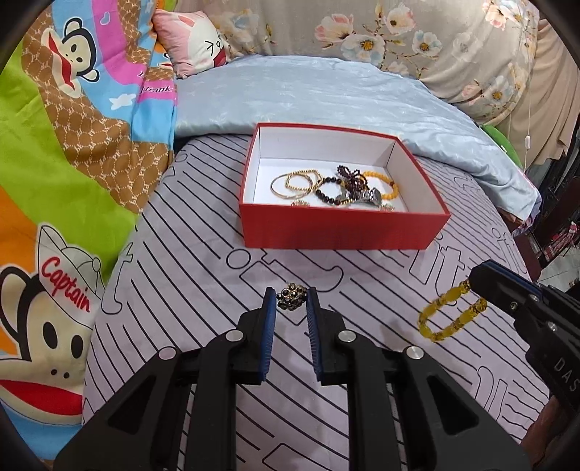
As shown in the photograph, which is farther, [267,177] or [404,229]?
[267,177]

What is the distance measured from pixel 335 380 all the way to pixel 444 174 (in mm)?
477

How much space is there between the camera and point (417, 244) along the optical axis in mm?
242

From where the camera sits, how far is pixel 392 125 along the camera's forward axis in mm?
410

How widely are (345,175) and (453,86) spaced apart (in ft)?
3.784

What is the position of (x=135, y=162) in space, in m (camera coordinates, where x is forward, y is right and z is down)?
(0.330, -0.293, -0.138)

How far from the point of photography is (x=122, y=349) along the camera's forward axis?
152mm

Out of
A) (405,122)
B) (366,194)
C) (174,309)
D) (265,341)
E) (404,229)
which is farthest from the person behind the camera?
(405,122)

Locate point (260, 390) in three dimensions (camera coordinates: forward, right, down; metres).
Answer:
(0.154, -0.025, 0.131)

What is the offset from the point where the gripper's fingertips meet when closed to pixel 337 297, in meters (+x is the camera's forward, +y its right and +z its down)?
(0.081, 0.047, 0.027)

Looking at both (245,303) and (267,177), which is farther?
(267,177)

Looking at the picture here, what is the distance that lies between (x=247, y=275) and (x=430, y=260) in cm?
22.3

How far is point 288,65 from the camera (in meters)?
0.751

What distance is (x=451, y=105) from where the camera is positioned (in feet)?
2.653

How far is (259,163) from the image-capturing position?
340mm

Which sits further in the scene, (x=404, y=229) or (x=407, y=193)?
(x=407, y=193)

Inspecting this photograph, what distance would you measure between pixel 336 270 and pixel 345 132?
218mm

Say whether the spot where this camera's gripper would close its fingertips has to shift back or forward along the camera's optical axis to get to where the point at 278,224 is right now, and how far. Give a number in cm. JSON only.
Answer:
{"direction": "forward", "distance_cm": 7.7}

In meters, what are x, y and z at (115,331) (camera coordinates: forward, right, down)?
(0.161, -0.181, 0.099)

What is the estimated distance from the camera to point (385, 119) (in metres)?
0.429

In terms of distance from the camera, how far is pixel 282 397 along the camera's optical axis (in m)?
0.151

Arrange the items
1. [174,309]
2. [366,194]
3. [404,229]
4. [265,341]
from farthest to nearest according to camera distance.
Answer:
[366,194]
[404,229]
[174,309]
[265,341]

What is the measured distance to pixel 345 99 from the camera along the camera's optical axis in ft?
1.634

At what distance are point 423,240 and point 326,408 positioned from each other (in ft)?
0.697

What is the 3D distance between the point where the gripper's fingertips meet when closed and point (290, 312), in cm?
7.8

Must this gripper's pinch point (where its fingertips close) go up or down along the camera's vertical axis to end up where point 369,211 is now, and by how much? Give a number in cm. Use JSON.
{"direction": "up", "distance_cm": 5.7}

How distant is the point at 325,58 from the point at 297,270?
109.8cm
